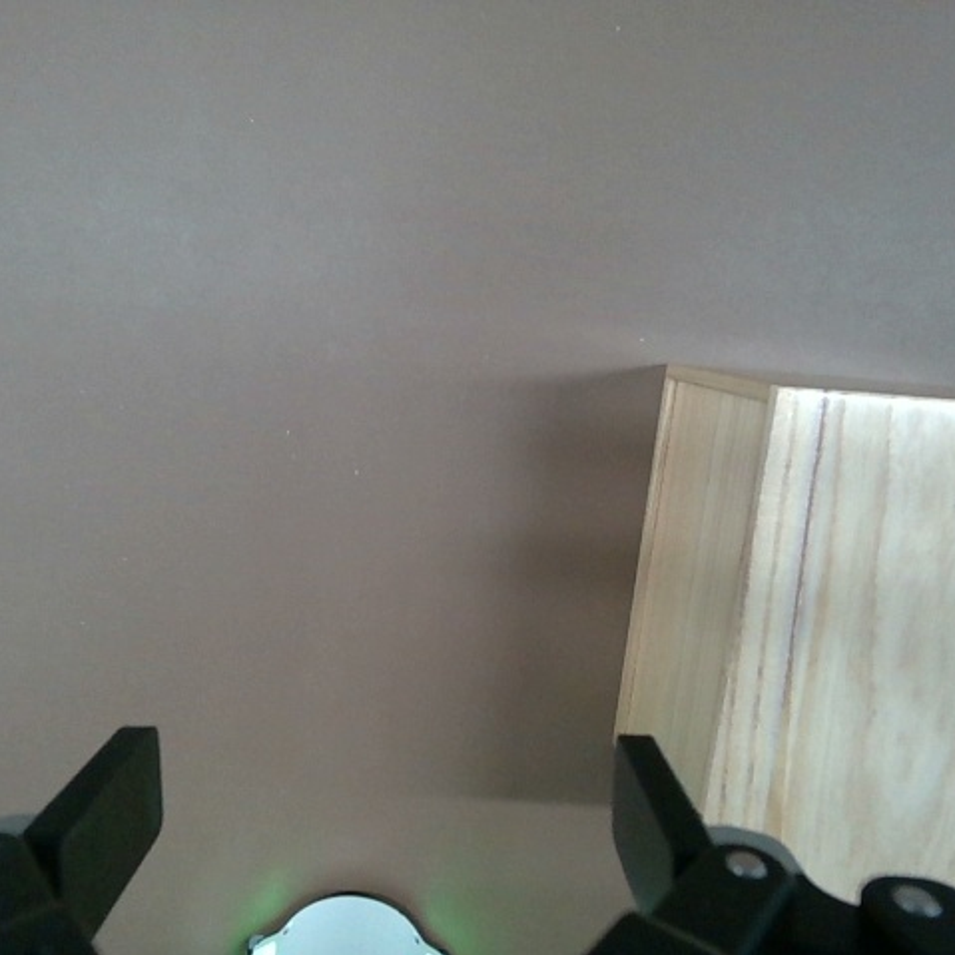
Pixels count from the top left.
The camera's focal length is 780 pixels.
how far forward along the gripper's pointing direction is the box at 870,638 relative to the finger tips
The forward distance from the fingertips along the gripper's axis to the box at 870,638 is 29.6 cm.

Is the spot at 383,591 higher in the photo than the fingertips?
Yes.

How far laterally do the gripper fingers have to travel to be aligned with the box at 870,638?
The side-to-side move that centers the gripper on the box at 870,638 is 27.2 cm to the right.

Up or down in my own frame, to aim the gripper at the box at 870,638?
In the tool frame, pointing straight at the box at 870,638 requires the gripper to move down.

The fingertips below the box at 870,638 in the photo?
Yes.

